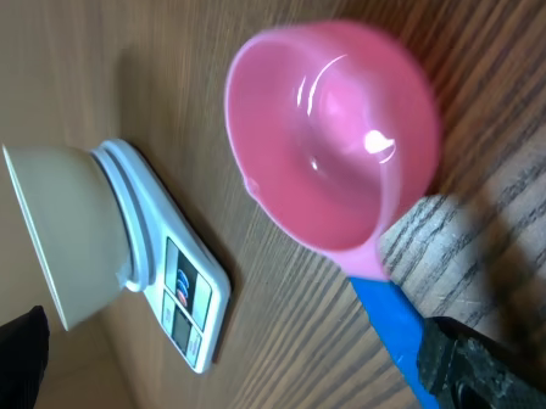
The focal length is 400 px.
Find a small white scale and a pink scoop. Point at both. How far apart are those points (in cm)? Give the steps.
Small white scale: pixel (179, 276), depth ≈ 30.3 cm
Pink scoop: pixel (332, 117), depth ≈ 13.2 cm
Offset in the image plane ≈ 11.9 cm
Depth offset = 30.3 - 13.2 = 17.1 cm
Distance = sqrt(offset in the image plane^2 + depth offset^2) = sqrt(11.9^2 + 17.1^2) = 20.8 cm
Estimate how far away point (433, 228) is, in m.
0.130
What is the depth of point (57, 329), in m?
1.037
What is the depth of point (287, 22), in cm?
15.8
